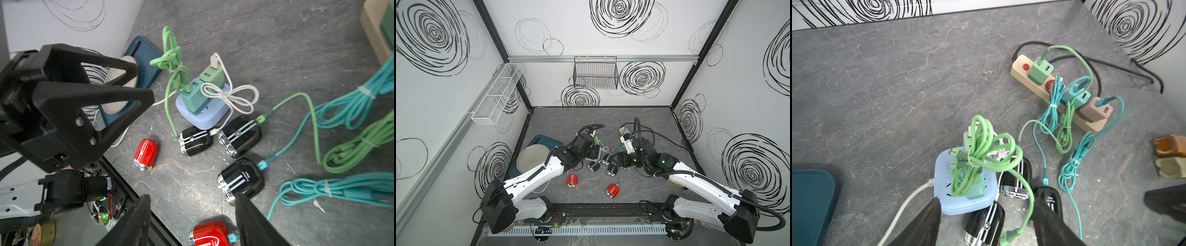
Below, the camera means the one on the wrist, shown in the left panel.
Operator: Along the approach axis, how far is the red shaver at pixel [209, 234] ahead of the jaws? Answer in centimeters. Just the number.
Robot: 6.3
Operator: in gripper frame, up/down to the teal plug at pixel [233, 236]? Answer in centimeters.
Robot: down by 16.1
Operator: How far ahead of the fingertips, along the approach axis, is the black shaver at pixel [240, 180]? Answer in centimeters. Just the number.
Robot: 9.4
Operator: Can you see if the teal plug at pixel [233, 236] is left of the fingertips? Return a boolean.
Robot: False
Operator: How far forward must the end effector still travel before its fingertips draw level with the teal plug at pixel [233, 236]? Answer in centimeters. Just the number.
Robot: 5.8
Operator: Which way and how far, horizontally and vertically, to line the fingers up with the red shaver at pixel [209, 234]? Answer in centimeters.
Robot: right by 2.7, down by 16.6
